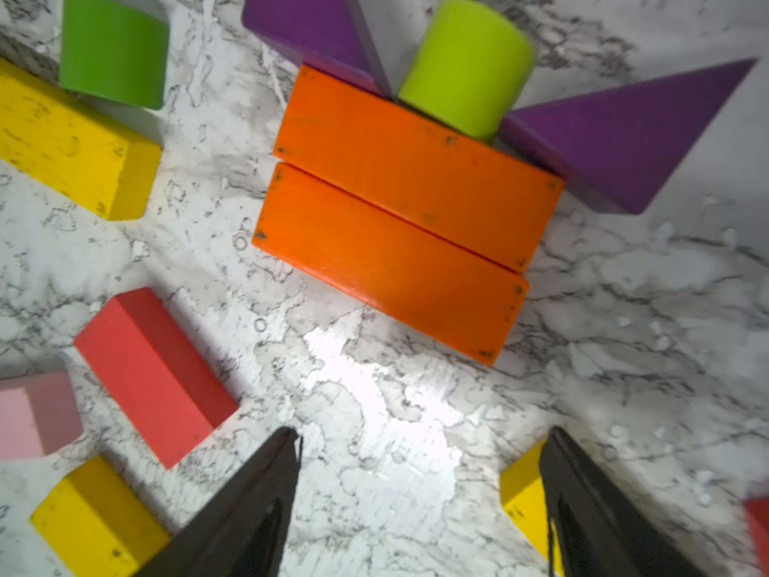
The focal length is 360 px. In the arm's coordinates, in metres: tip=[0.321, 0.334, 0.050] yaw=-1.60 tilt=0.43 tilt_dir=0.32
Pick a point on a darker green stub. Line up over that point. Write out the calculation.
Darker green stub: at (113, 49)
Spot straight below the gripper: (440, 394)
Error right in the picture ≈ -0.113 m
Error up in the picture ≈ 0.113 m
Picture right, in the arm's axes = (cos(yaw), sin(yaw)) = (cos(-1.60), sin(-1.60)) = (-0.029, -1.000)
Picture up, in the arm's axes = (-sin(yaw), cos(yaw)) = (1.000, -0.029)
Move = error right * picture right + error up * picture up = -0.113 * (-0.029, -1.000) + 0.113 * (1.000, -0.029) = (0.116, 0.110) m
Goal = tip + move = (0.321, 0.334) + (0.116, 0.110) = (0.437, 0.444) m
Distance to move = sqrt(0.116^2 + 0.110^2) = 0.160 m
Lined up before the move (within 0.02 m)? 0.160 >= 0.02, so no
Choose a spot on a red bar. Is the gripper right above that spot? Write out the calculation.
Red bar: at (154, 374)
Spot straight below the gripper: (440, 394)
Error right in the picture ≈ -0.106 m
Error up in the picture ≈ 0.005 m
Picture right, in the arm's axes = (cos(yaw), sin(yaw)) = (cos(-1.60), sin(-1.60)) = (-0.029, -1.000)
Picture up, in the arm's axes = (-sin(yaw), cos(yaw)) = (1.000, -0.029)
Move = error right * picture right + error up * picture up = -0.106 * (-0.029, -1.000) + 0.005 * (1.000, -0.029) = (0.008, 0.106) m
Goal = tip + move = (0.321, 0.334) + (0.008, 0.106) = (0.329, 0.440) m
Distance to move = sqrt(0.008^2 + 0.106^2) = 0.106 m
Lined up (within 0.02 m)? 0.106 >= 0.02, so no
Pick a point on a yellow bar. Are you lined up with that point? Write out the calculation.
Yellow bar: at (41, 126)
Spot straight below the gripper: (440, 394)
Error right in the picture ≈ -0.146 m
Error up in the picture ≈ 0.090 m
Picture right, in the arm's axes = (cos(yaw), sin(yaw)) = (cos(-1.60), sin(-1.60)) = (-0.029, -1.000)
Picture up, in the arm's axes = (-sin(yaw), cos(yaw)) = (1.000, -0.029)
Move = error right * picture right + error up * picture up = -0.146 * (-0.029, -1.000) + 0.090 * (1.000, -0.029) = (0.094, 0.143) m
Goal = tip + move = (0.321, 0.334) + (0.094, 0.143) = (0.415, 0.477) m
Distance to move = sqrt(0.094^2 + 0.143^2) = 0.171 m
Lined up (within 0.02 m)? 0.171 >= 0.02, so no
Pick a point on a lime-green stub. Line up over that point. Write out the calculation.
Lime-green stub: at (467, 65)
Spot straight below the gripper: (440, 394)
Error right in the picture ≈ 0.009 m
Error up in the picture ≈ 0.099 m
Picture right, in the arm's axes = (cos(yaw), sin(yaw)) = (cos(-1.60), sin(-1.60)) = (-0.029, -1.000)
Picture up, in the arm's axes = (-sin(yaw), cos(yaw)) = (1.000, -0.029)
Move = error right * picture right + error up * picture up = 0.009 * (-0.029, -1.000) + 0.099 * (1.000, -0.029) = (0.099, -0.012) m
Goal = tip + move = (0.321, 0.334) + (0.099, -0.012) = (0.420, 0.322) m
Distance to move = sqrt(0.099^2 + (-0.012)^2) = 0.100 m
Lined up before the move (within 0.02 m)? 0.100 >= 0.02, so no
